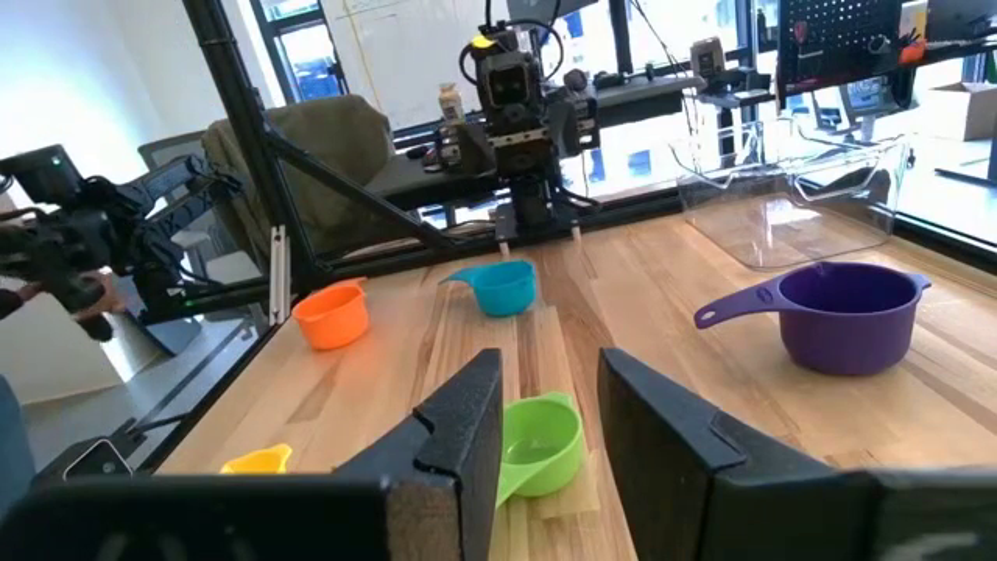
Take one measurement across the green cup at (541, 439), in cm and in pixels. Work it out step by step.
True span ≈ 6.6 cm
Endpoints: (541, 396), (541, 496)
Span in pixels = 496 - 396 = 100 px
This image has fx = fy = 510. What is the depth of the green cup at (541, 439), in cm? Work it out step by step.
Depth = focal length · true span / span in pixels = 510 · 6.6 / 100 = 33.7 cm
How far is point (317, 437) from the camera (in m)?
0.424
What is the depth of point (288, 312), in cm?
71.1
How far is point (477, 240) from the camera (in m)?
0.772
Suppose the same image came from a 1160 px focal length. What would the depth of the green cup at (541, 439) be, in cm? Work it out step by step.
Depth = focal length · true span / span in pixels = 1160 · 6.6 / 100 = 76.6 cm
